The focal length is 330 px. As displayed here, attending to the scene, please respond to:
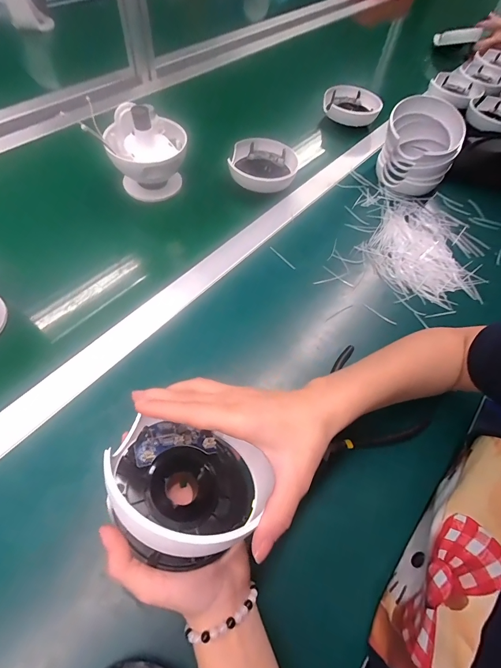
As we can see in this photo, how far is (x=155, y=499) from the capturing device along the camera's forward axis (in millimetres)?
239

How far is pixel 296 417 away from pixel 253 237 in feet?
1.124

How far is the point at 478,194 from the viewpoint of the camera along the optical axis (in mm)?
583

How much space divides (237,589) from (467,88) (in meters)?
1.026

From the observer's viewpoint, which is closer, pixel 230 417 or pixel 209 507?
pixel 230 417

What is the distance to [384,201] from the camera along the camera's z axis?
22.23 inches

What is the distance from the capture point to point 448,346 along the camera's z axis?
1.061 feet

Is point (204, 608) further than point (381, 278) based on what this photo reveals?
No

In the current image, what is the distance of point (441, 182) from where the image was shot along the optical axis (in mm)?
573

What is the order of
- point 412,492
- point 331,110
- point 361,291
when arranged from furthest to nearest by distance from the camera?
point 331,110, point 361,291, point 412,492

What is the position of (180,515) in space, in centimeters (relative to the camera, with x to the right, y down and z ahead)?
(-5.1, 13.2, 23.9)

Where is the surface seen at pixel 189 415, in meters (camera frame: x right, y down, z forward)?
(-0.041, 0.055, 0.220)

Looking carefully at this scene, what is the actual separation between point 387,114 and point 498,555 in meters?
1.180

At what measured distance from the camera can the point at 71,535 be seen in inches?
11.55

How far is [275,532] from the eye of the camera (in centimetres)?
20.0

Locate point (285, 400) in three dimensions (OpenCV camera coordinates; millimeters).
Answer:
(26, 49, 241)

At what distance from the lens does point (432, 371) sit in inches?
11.83

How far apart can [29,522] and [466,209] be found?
29.38 inches

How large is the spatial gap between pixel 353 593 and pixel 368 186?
22.90 inches

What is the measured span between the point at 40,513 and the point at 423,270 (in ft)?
1.787

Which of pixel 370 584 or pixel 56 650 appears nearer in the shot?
pixel 56 650

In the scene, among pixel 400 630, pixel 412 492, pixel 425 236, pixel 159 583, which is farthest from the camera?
pixel 425 236

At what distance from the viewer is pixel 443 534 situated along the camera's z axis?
0.788ft
